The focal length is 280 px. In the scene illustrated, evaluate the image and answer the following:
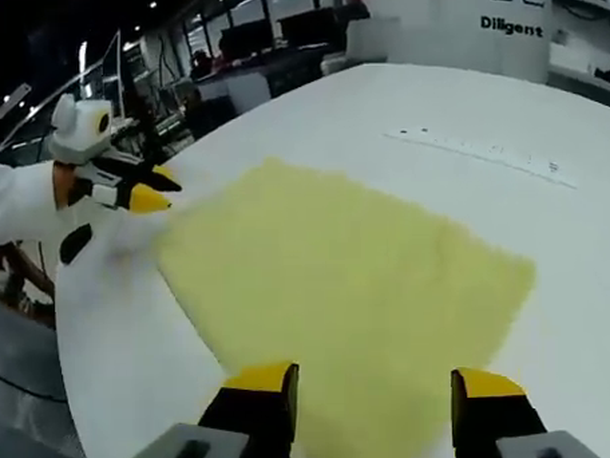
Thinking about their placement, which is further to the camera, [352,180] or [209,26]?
[209,26]

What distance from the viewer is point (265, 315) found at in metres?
0.211

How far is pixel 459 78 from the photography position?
625mm

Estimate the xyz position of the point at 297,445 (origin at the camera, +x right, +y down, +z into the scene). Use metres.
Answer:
(-0.011, 0.126, 0.131)

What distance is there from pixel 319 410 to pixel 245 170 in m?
0.355

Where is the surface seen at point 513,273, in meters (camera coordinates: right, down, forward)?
(0.158, 0.034, 0.172)

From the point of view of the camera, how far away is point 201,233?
319mm

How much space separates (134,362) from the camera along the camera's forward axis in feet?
0.690

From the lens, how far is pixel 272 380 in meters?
0.095

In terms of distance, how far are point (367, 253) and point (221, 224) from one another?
0.179 meters

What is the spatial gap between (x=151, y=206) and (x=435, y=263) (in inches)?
11.63

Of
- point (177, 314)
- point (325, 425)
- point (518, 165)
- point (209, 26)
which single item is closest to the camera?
point (325, 425)

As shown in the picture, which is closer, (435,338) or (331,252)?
(435,338)

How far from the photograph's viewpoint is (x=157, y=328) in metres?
0.234

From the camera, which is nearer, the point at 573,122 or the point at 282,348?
the point at 282,348

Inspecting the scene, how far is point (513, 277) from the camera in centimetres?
17.0

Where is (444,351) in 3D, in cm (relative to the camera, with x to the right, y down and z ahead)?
(8.4, 7.7, 14.8)

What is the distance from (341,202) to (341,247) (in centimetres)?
6.5

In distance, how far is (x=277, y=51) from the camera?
2507 millimetres

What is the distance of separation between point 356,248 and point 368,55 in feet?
7.579

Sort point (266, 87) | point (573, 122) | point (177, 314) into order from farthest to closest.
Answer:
point (266, 87) → point (573, 122) → point (177, 314)

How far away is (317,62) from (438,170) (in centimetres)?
226.8

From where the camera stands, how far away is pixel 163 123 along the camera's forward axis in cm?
376.8
